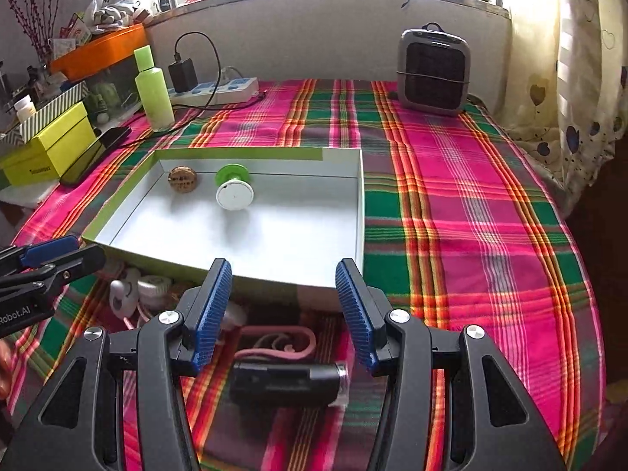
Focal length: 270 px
Input: A time-of-flight sensor at the camera times light round trips. Which gives the longer round trip: the green-and-white suction-cup spool or the green bottle near (151, 84)?
Output: the green bottle
Input: Which way should a virtual pan shift the view, left or right, so that the green bottle near (151, 84) drifts toward the centre?
Output: left
